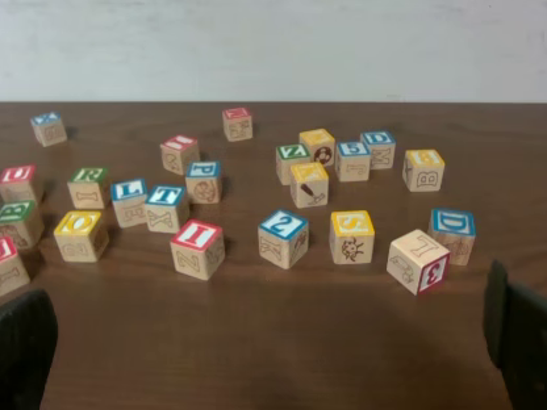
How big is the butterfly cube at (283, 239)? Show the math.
Actual size ~ 4.4 cm
Edge pixels: (283, 210), (283, 267)
Size in the image = 267 - 210 = 57 px
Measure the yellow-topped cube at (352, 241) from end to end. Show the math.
Actual size ~ 4.0 cm
Edge pixels: (352, 212), (352, 263)
Size in the image = 263 - 212 = 51 px
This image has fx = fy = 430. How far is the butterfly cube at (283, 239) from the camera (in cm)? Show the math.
Distance = focal length * actual size / size in the image = 430 * 4.4 / 57 = 33.2 cm
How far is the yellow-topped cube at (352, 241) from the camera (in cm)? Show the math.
Distance = focal length * actual size / size in the image = 430 * 4.0 / 51 = 33.7 cm
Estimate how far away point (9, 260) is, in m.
0.313
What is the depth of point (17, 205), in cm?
36.7
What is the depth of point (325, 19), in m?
0.554
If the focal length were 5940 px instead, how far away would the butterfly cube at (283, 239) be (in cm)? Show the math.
Distance = focal length * actual size / size in the image = 5940 * 4.4 / 57 = 458.5 cm
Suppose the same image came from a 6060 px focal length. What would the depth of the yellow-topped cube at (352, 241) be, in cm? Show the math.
Distance = focal length * actual size / size in the image = 6060 * 4.0 / 51 = 475.3 cm
